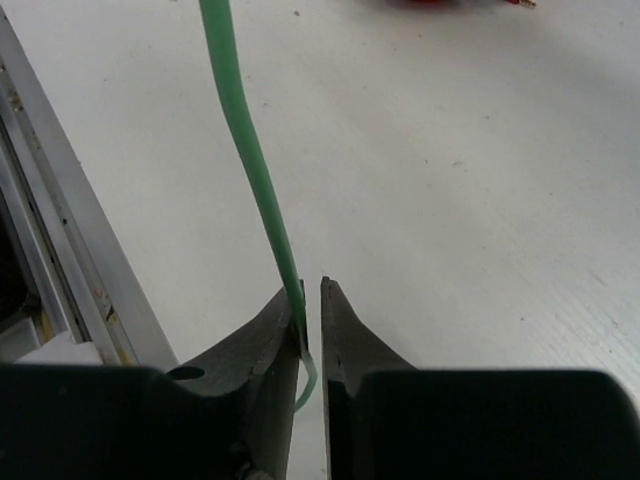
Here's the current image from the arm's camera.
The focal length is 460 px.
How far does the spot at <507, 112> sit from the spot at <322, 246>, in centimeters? 15.7 centimeters
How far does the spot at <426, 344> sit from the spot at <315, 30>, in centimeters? 26.6 centimeters
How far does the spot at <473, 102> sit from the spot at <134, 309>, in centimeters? 25.6 centimeters
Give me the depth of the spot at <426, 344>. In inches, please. 9.2 inches
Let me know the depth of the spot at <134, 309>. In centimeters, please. 26.8 centimeters
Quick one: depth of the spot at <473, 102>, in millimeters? 310 millimeters
